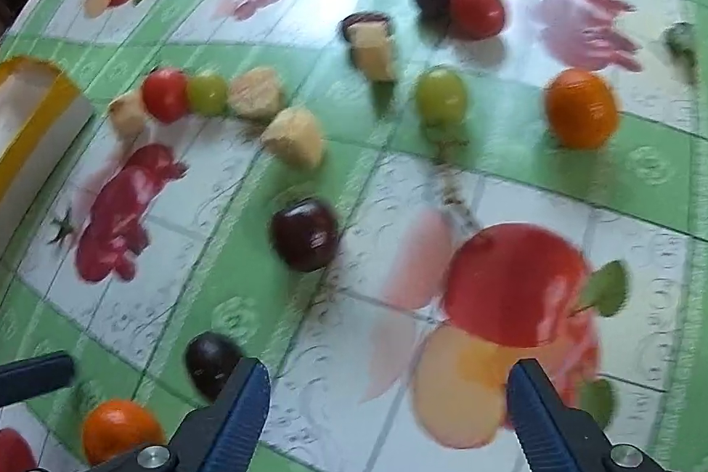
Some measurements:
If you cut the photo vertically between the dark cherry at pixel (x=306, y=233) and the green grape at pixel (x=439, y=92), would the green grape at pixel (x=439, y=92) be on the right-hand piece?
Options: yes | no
yes
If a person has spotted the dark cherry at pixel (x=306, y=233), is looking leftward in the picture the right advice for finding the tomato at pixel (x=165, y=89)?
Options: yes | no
yes
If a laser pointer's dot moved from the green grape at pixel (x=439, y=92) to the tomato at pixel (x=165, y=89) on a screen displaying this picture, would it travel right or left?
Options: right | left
left
